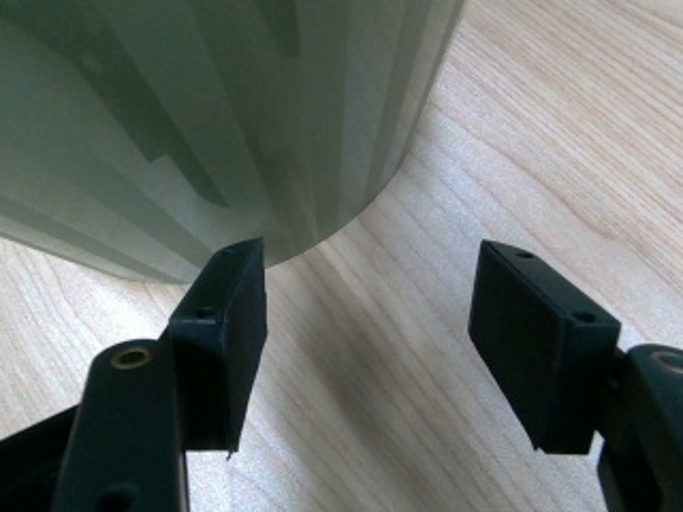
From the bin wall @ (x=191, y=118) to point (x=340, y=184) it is 0.052 m.
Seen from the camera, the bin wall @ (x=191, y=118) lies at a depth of 0.071 m.
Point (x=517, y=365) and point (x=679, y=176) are 0.107 m apart.
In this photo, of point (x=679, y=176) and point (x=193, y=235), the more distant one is point (x=679, y=176).
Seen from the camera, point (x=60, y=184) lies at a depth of 0.073 m.
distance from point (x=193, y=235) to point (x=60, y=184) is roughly 0.025 m
